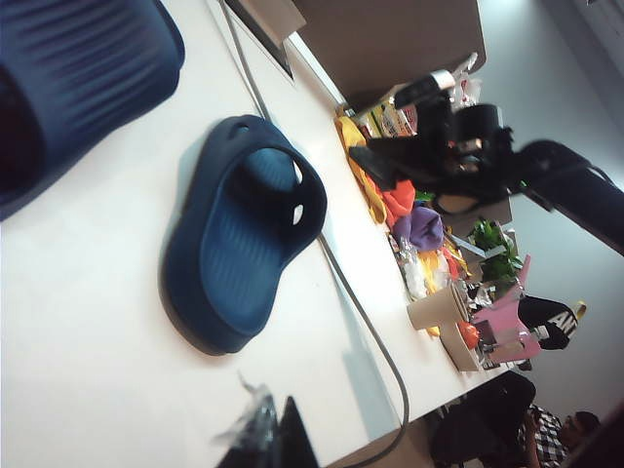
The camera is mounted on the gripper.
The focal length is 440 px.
the slipper at [239, 231] z distance from camera: 34.4 cm
lateral correction for the slipper at [239, 231]: left
